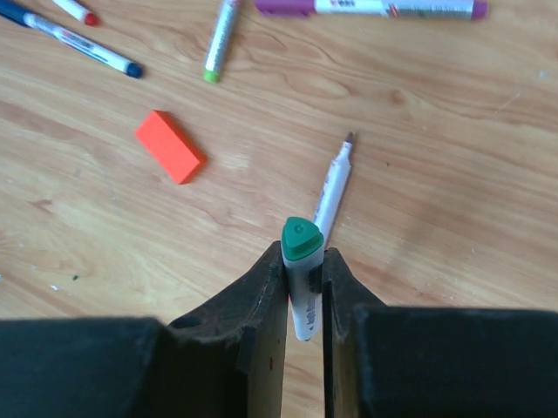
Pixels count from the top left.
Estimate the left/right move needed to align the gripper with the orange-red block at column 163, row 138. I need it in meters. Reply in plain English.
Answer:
The sideways correction needed to align the end effector with the orange-red block at column 163, row 138 is 0.104m left.
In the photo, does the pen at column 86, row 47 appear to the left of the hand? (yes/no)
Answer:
yes
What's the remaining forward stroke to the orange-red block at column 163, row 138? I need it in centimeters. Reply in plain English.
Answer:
In the gripper's forward direction, the gap from the tips to the orange-red block at column 163, row 138 measures 12.1cm.
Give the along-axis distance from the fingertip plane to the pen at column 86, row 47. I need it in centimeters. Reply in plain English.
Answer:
Only counting the approach direction, the pen at column 86, row 47 is forward of the fingertip plane by 17.7cm.
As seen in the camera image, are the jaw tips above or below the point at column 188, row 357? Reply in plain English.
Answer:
The jaw tips appear above the point at column 188, row 357 in the camera image.
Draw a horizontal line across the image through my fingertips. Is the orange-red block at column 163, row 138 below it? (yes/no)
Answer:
No.
